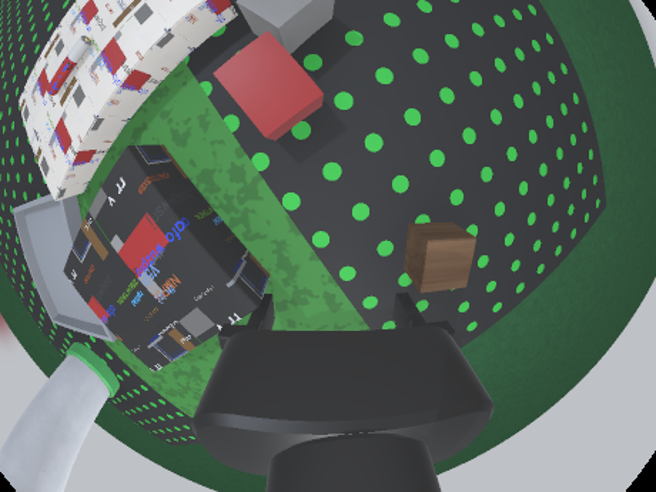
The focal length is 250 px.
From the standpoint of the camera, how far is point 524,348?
1.274 m

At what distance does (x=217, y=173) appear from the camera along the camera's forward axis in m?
0.131

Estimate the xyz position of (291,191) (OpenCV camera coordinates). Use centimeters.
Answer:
(-2.1, -3.1, 13.8)

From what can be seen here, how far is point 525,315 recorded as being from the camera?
1.143 meters

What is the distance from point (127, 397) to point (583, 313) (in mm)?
2730

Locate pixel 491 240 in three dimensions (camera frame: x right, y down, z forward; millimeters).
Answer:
(121, -3, 156)

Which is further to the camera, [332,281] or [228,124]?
[332,281]

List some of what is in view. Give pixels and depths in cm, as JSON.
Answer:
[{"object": "book", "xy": [121, 63], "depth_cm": 7.2}, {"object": "tray", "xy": [53, 261], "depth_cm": 14.1}, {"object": "box", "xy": [160, 260], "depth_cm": 10.9}, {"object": "block", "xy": [438, 255], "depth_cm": 12.2}]

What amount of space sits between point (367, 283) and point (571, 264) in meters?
1.772

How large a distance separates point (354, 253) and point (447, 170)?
0.258 feet

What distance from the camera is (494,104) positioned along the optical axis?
120 millimetres

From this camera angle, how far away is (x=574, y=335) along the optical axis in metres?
1.362

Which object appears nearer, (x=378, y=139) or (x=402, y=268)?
(x=378, y=139)

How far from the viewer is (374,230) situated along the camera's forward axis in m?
0.149

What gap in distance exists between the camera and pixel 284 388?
2.50 inches

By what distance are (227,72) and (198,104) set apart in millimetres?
42

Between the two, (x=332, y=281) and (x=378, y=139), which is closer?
(x=378, y=139)

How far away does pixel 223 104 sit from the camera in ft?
0.381
